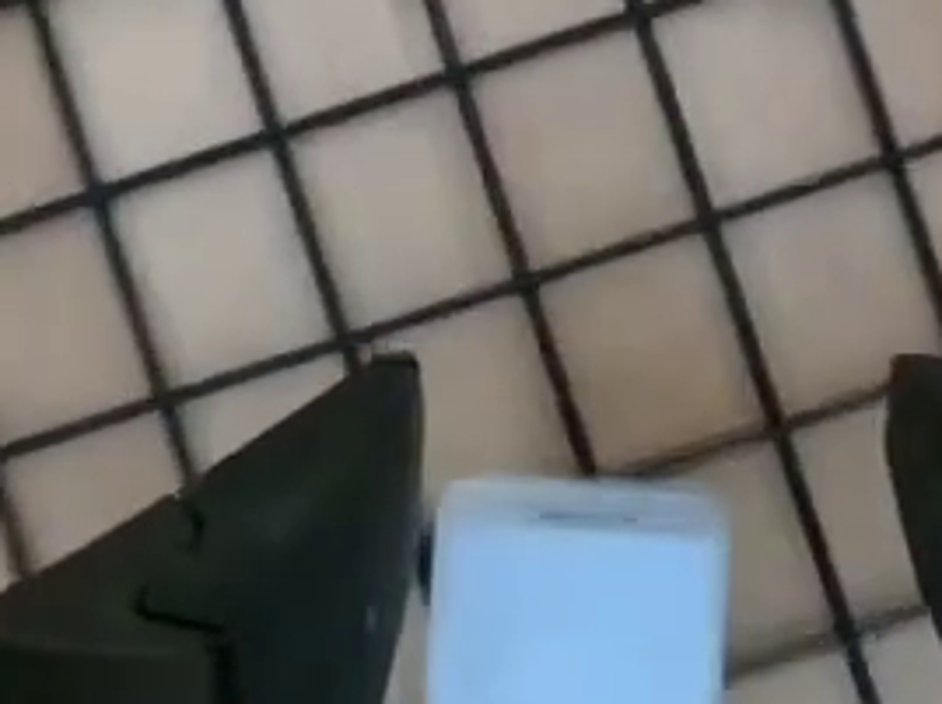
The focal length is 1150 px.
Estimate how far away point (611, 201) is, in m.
0.152
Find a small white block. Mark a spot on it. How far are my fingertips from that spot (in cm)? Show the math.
Where the fingertips would meet: at (653, 401), depth: about 10.9 cm
Small white block: at (576, 646), depth: about 12.0 cm
Ahead = object depth - fingertip depth = 12.0 - 10.9 = 1.1 cm
Right of the fingertips: about -0.7 cm
Down from the fingertips: about 2.8 cm
Straight-line distance = sqrt(ahead^2 + right^2 + down^2) = sqrt(1.1^2 + (-0.7)^2 + 2.8^2) = 3.1 cm
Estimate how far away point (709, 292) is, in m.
0.152
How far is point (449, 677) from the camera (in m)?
0.120
